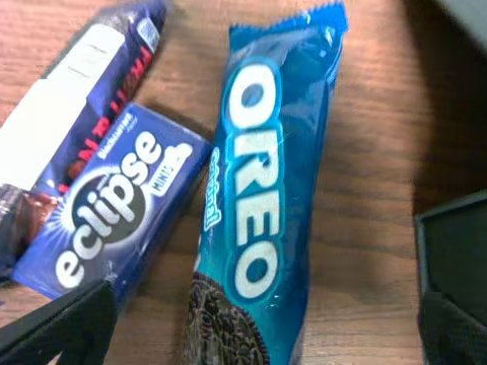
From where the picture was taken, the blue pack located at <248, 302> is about 10 centimetres away.
